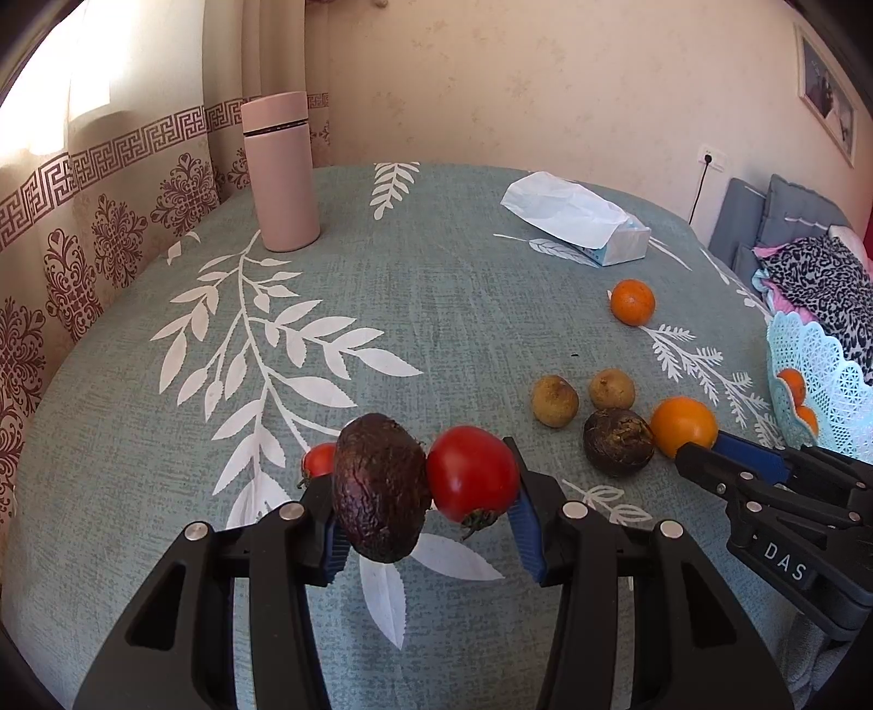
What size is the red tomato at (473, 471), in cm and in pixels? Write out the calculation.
Actual size ≈ 2.6 cm
Opposite edges: (441, 512), (500, 439)
Apparent size = sqrt((500 - 441)^2 + (512 - 439)^2) = 94 px
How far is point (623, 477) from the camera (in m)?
0.154
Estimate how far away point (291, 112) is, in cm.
21.7
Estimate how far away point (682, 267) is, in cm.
33.5
